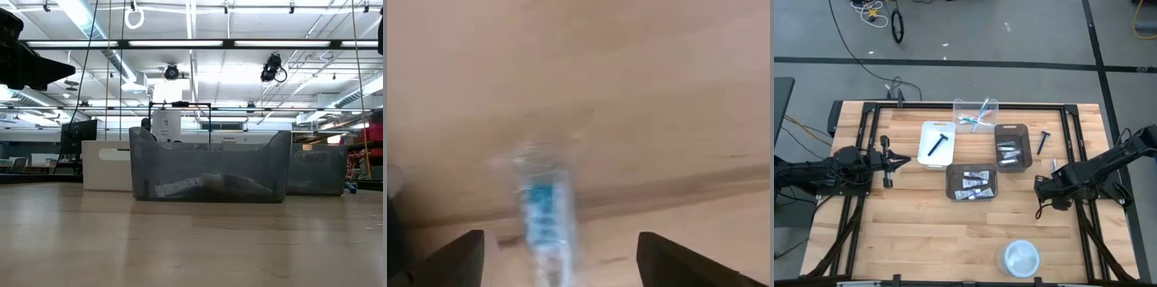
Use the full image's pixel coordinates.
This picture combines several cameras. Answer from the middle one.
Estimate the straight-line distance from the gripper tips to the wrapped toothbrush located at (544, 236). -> 4.3 centimeters.
